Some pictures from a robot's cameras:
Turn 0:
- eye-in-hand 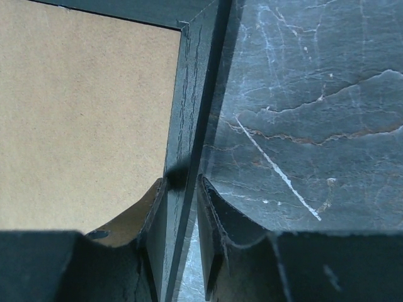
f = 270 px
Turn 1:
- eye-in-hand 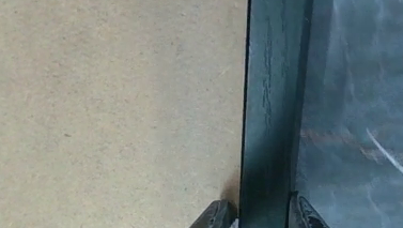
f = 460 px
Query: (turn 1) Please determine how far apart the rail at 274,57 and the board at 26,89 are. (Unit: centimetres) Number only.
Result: 8.3
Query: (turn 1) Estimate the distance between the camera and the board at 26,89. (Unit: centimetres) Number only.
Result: 16.0
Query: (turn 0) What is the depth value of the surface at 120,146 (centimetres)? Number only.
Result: 16.5
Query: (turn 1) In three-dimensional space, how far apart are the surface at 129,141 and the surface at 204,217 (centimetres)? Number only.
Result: 4.6
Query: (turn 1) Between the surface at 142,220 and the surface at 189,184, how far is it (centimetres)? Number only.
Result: 2.3
